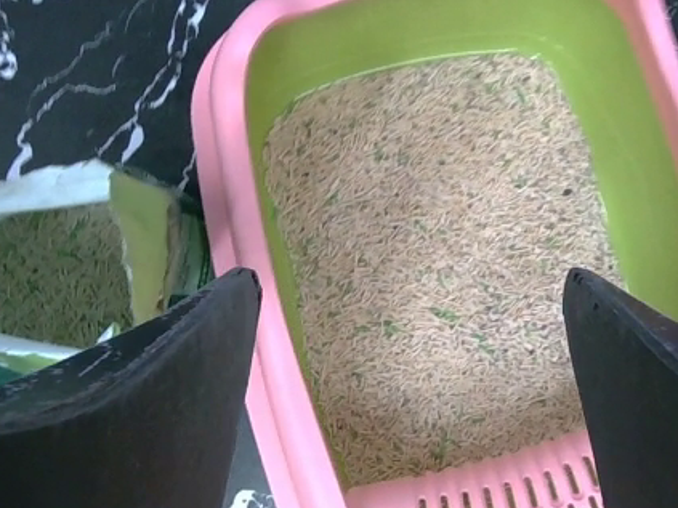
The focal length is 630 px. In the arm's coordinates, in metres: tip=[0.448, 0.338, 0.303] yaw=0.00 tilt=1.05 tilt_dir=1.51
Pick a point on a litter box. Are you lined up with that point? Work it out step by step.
Litter box: pixel (573, 2)
Where the gripper would land if it went straight down: (379, 307)
Error right in the image: about 0.118 m
Error up in the image: about 0.185 m
Image right, in the arm's axes = (cos(yaw), sin(yaw)) = (cos(0.00), sin(0.00)) = (1.000, 0.000)
Image up, in the arm's axes = (-sin(yaw), cos(yaw)) = (0.000, 1.000)
Move = error right * image right + error up * image up = 0.118 * (1.000, 0.000) + 0.185 * (0.000, 1.000) = (0.118, 0.185) m
Target = tip + move = (0.448, 0.338) + (0.118, 0.185) = (0.566, 0.523) m
Distance to move = sqrt(0.118^2 + 0.185^2) = 0.219 m
Lined up (within 0.02 m)? 0.219 >= 0.02, so no
